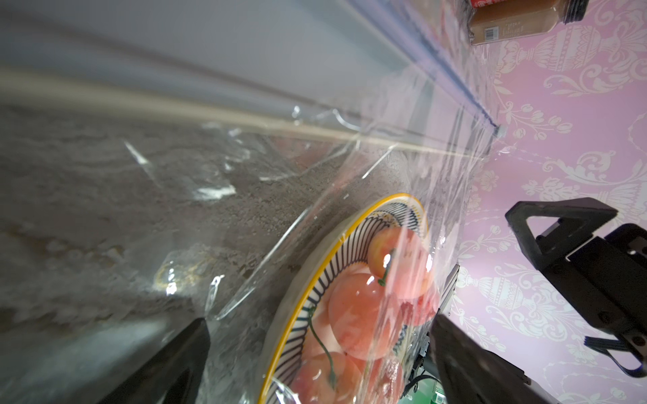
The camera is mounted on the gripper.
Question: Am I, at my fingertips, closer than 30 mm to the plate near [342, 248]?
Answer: no

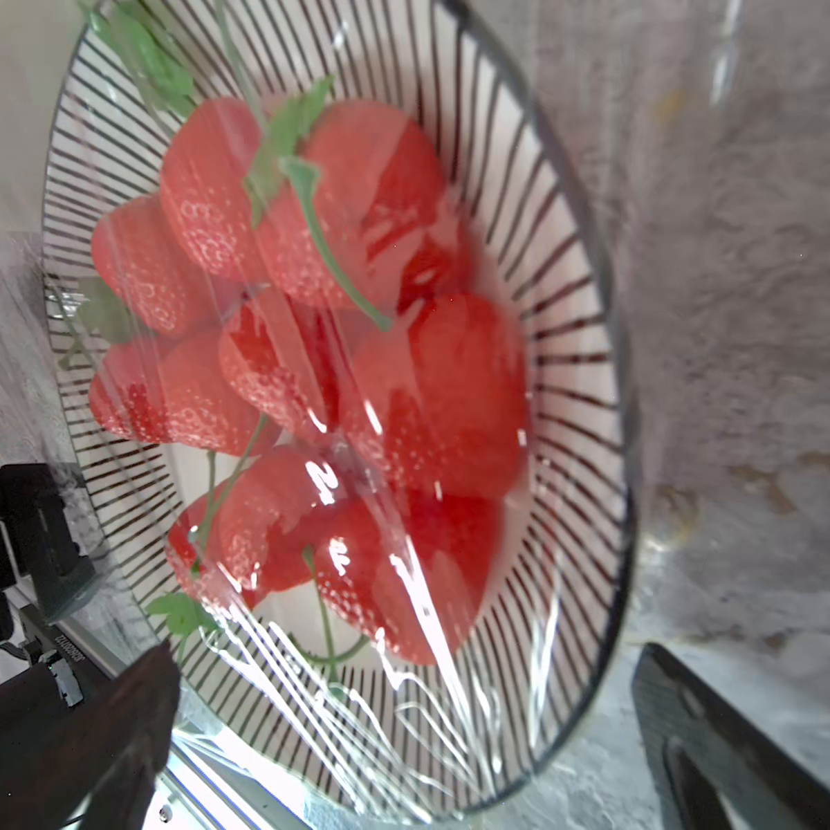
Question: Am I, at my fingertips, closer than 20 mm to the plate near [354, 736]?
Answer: no

